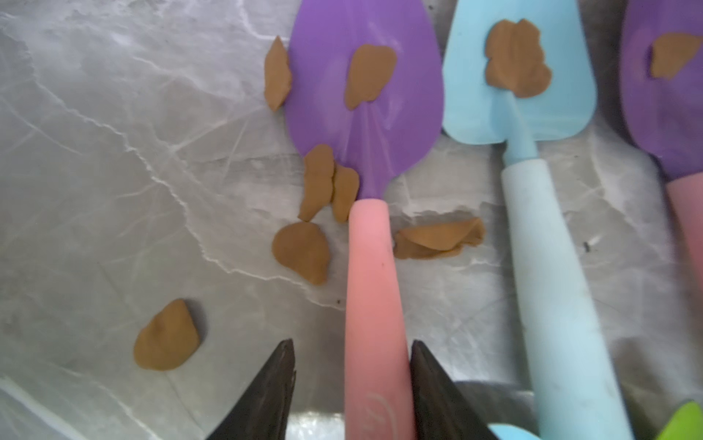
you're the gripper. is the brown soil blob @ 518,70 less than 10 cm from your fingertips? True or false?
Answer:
False
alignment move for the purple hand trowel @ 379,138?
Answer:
Right by 1.4 cm, up by 6.7 cm
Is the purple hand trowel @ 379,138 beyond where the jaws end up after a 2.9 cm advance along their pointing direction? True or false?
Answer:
True
